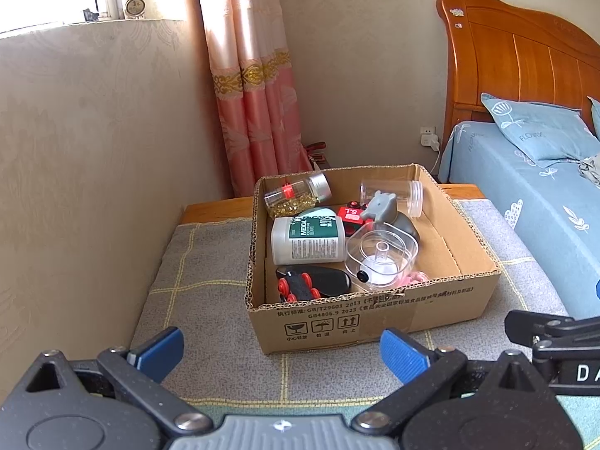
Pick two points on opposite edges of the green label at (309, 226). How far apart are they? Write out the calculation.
Real size ≈ 5.4 cm
Edge pixels: (289, 227), (337, 226)
Size in pixels = √((337 - 289)² + (227 - 226)²) = 48 px
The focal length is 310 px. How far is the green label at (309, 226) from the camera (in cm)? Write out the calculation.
Distance from the camera = focal length × real size / size in pixels = 310 × 5.4 / 48 = 34.9 cm
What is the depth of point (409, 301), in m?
0.262
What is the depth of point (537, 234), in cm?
65.8
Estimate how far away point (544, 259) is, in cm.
62.8
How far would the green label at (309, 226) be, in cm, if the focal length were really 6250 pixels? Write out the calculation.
Distance from the camera = focal length × real size / size in pixels = 6250 × 5.4 / 48 = 703.1 cm
